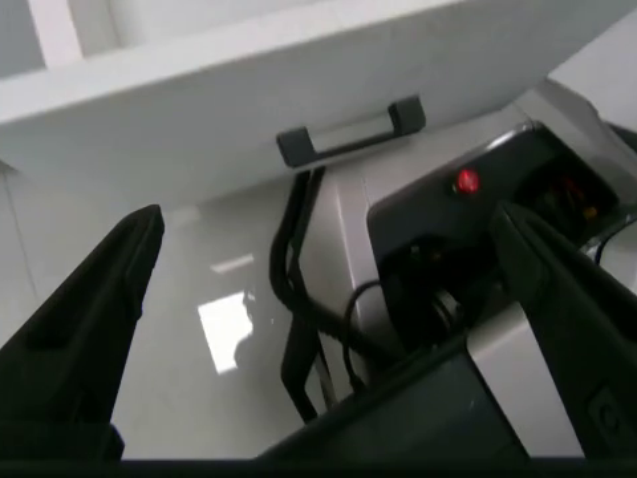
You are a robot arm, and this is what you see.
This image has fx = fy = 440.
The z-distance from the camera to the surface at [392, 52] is 21.6 cm.
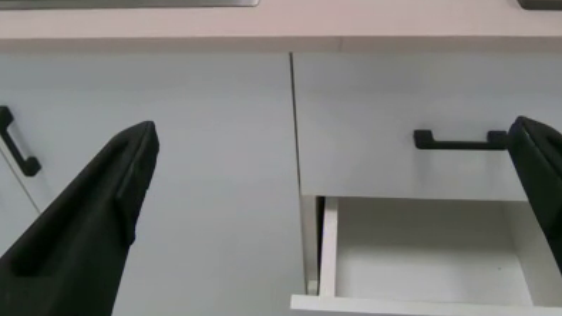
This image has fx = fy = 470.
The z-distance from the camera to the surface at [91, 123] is 57.5 cm.
